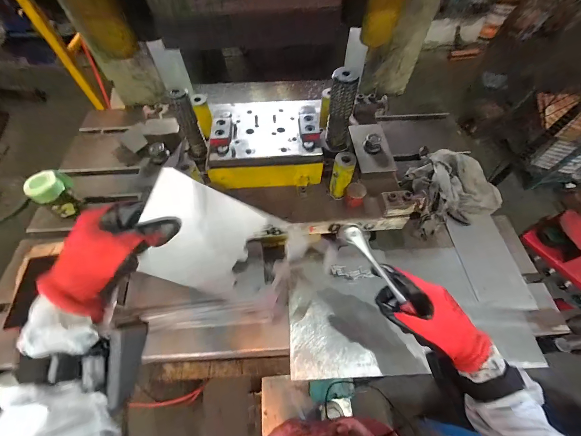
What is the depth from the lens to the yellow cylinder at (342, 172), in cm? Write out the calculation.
Edge pixels: (347, 151), (337, 199)
Actual span across the line of sight: about 9.9 cm
Span in the image = sqrt((347 - 337)^2 + (199 - 151)^2) = 49 px
Focal length: about 260 px
Distance from the camera = focal length * actual span / span in the image = 260 * 9.9 / 49 = 52.5 cm
